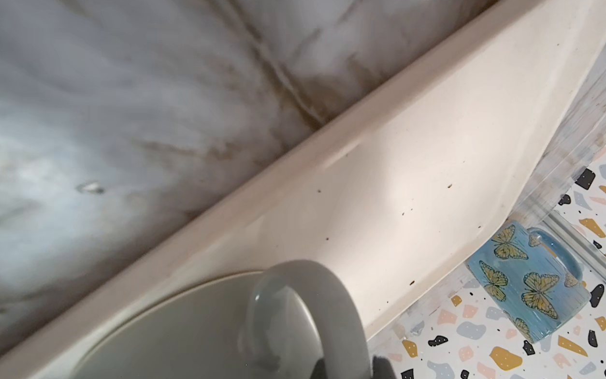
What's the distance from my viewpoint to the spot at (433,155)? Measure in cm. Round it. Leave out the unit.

13

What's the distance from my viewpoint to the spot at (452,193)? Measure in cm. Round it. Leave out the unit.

18

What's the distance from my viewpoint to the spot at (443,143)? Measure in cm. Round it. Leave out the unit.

13

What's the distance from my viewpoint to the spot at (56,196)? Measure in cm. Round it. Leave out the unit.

7

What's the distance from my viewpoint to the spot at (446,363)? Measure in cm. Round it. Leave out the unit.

67

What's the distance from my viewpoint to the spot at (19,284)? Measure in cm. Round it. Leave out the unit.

8

